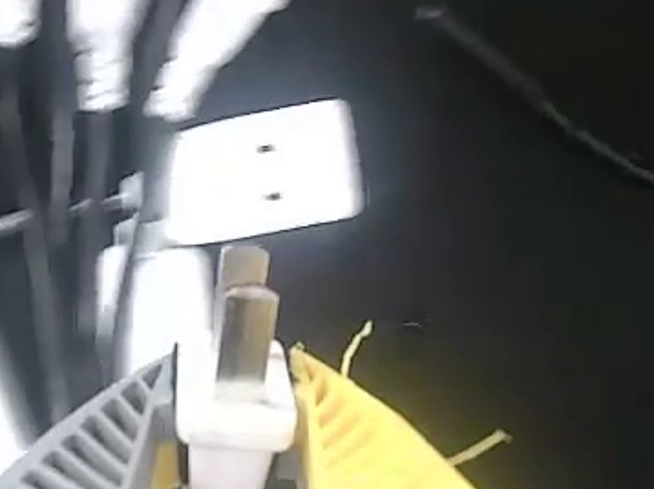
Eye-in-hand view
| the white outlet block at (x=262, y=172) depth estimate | 212 millimeters. |
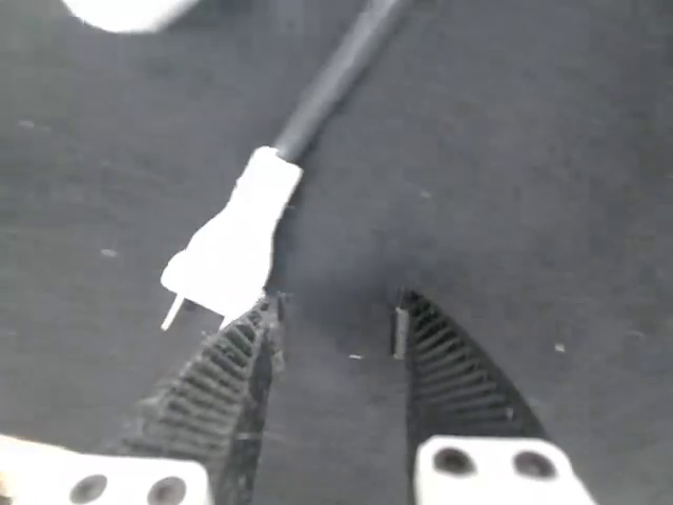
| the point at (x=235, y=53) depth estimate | 103 millimeters. |
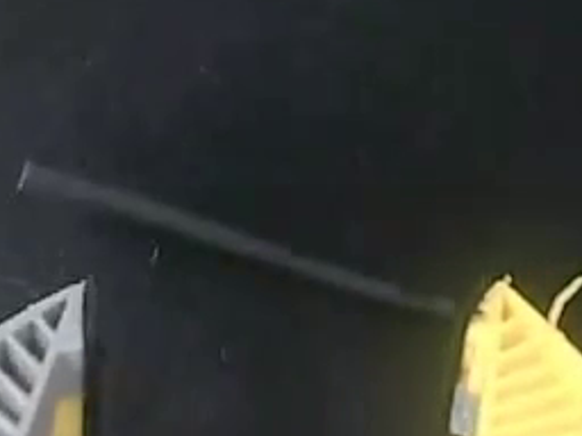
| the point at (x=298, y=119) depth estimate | 164 millimeters. |
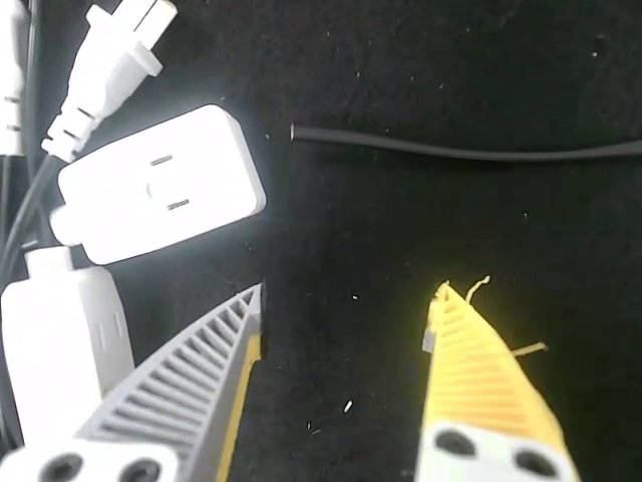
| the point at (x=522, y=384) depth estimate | 90 millimeters. |
